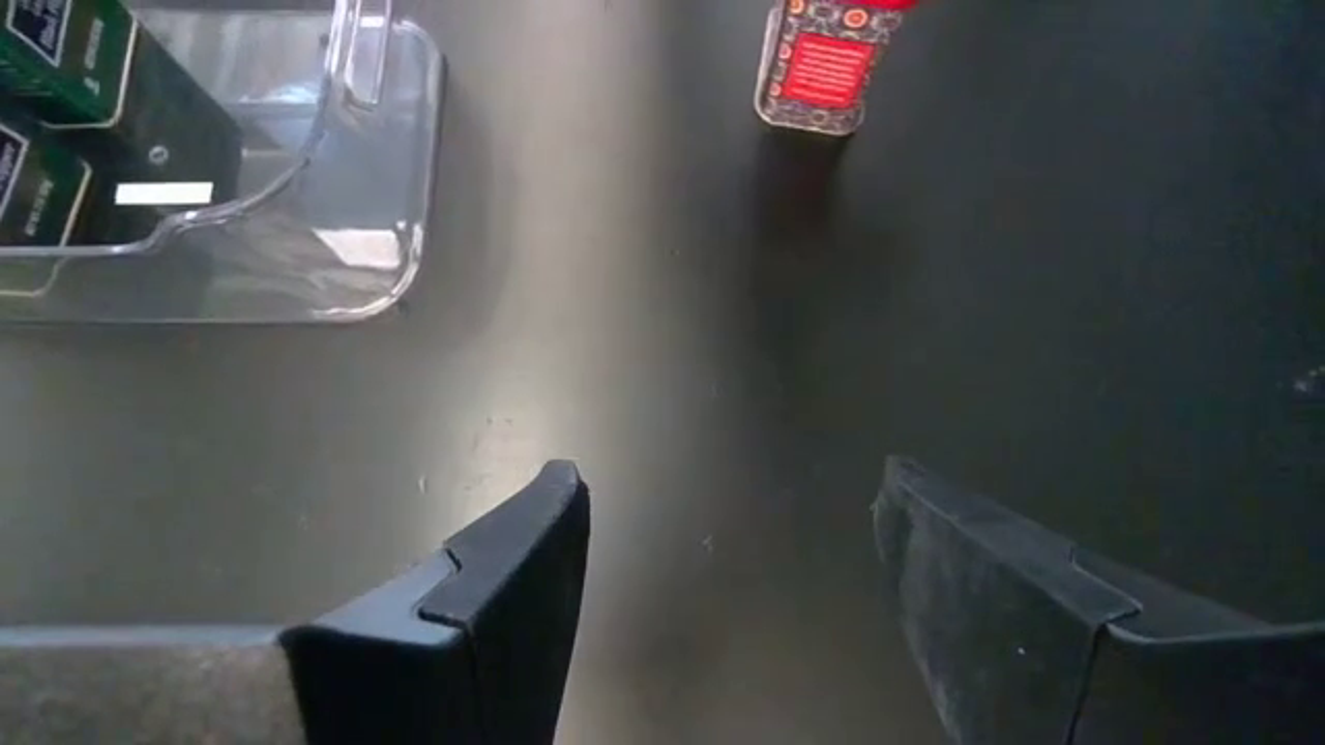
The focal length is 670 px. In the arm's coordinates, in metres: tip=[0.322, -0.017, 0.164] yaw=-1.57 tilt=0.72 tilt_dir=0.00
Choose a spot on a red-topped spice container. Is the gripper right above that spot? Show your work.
Red-topped spice container: at (825, 34)
Going straight down, the gripper lands at: (698, 576)
Offset right in the image ~ 0.046 m
Offset up in the image ~ 0.184 m
Image right, in the arm's axes = (cos(yaw), sin(yaw)) = (cos(-1.57), sin(-1.57)) = (0.001, -1.000)
Image up, in the arm's axes = (-sin(yaw), cos(yaw)) = (1.000, 0.001)
Move = offset right * image right + offset up * image up = 0.046 * (0.001, -1.000) + 0.184 * (1.000, 0.001) = (0.184, -0.046) m
New position = tip + move = (0.322, -0.017) + (0.184, -0.046) = (0.506, -0.063) m
Distance to move = sqrt(0.184**2 + (-0.046)**2) = 0.190 m
Lined up (within 0.02 m)? 0.190 >= 0.02, so no
